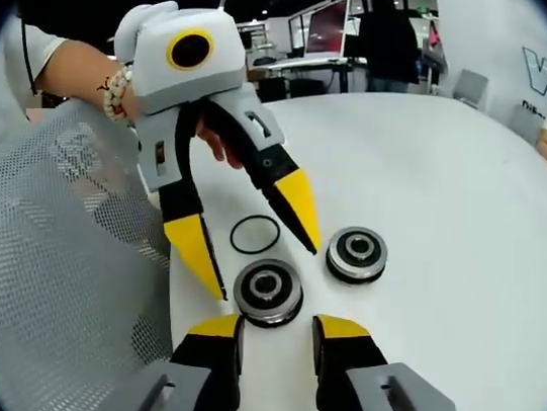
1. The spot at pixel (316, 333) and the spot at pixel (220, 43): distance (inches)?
~6.8 inches
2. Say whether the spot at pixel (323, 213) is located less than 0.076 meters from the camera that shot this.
No
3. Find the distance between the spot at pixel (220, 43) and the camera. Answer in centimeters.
~10.1 centimeters
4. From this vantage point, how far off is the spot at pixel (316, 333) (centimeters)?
~9.0 centimeters
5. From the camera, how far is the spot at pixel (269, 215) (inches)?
~7.7 inches
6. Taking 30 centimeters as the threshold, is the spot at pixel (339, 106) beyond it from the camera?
Yes
